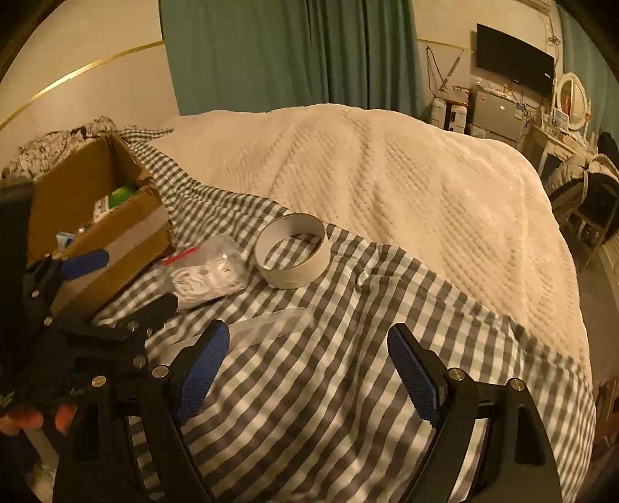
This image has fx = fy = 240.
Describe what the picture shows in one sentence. A gripper reaches over a bed with a checked cloth and a cream blanket, where a cardboard box, a clear plastic bag of white items and a roll of tape are lying, with a green curtain and a wall-mounted screen in the background.
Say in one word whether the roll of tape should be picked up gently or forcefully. Gently
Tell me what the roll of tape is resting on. The checked cloth
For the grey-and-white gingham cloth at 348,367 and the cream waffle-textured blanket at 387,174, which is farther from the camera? The more distant is the cream waffle-textured blanket.
